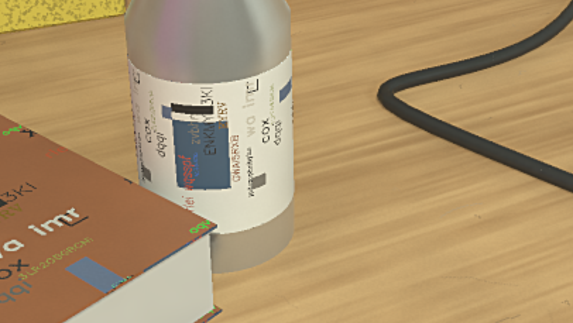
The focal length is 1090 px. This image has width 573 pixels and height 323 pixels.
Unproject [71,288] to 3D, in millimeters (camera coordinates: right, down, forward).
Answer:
(-56, 33, 295)

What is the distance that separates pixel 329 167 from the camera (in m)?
0.404

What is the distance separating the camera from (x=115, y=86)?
464 mm

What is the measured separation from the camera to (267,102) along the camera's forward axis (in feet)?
1.073

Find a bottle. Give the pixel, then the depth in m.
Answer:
[213, 76], 0.315 m

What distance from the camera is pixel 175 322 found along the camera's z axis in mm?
322

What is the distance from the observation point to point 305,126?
43.1 centimetres

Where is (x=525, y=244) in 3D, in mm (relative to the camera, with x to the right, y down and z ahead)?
(79, 28, 359)

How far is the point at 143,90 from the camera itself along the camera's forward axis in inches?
12.87

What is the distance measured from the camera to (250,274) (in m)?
0.350

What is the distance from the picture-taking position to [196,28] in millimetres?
310
